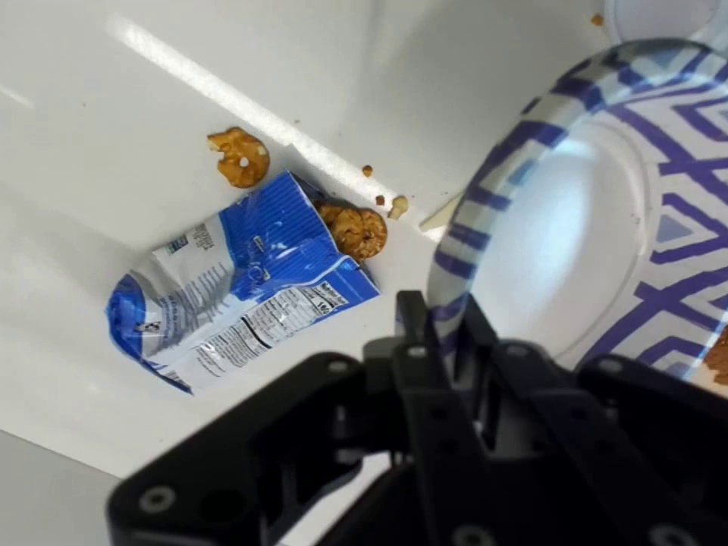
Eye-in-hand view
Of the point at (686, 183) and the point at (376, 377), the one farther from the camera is the point at (686, 183).
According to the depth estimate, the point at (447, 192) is 0.402 meters from the camera.
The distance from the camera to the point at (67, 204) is 0.383 meters.
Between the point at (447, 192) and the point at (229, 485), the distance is 0.339 meters.
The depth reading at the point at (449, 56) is 0.363 meters.
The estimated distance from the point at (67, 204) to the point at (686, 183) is 0.370 meters.
